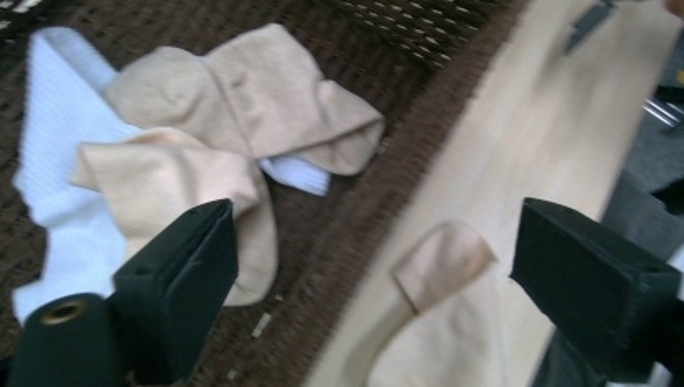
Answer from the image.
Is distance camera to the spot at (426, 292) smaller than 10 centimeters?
no
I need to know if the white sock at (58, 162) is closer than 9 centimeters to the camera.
no
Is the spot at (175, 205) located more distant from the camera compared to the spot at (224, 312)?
no
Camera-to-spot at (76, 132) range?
roughly 20.2 centimeters
